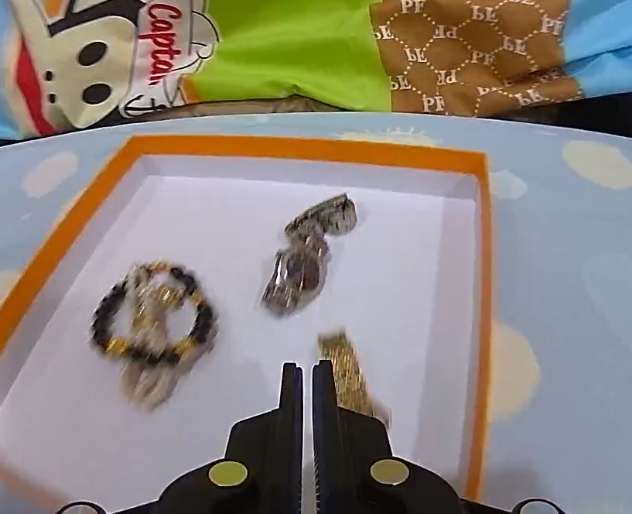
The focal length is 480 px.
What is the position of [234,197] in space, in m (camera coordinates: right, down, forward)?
(-0.046, -0.033, 0.267)

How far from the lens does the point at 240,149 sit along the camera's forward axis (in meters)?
0.263

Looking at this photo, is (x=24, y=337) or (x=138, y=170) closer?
(x=24, y=337)

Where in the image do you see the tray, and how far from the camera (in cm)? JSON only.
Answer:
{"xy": [20, 313], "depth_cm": 19.8}

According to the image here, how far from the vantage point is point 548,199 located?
24.3cm

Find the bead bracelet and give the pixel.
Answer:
(155, 324)

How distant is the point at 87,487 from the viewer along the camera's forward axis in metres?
0.159

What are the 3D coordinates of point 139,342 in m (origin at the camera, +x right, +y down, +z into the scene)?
(-0.074, 0.036, 0.191)

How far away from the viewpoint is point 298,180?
26.8 centimetres

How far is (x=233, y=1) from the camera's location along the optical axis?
1.090 ft

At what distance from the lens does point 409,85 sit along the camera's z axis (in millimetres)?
321

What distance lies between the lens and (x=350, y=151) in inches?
9.71

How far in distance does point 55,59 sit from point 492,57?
1.144 ft

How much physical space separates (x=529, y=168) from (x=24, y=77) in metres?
0.410

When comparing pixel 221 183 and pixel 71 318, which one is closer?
pixel 71 318

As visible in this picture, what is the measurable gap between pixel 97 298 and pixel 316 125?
17.7 centimetres

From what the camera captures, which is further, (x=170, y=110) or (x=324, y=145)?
(x=170, y=110)

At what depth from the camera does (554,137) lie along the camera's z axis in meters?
0.283

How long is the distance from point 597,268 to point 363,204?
12.7 cm
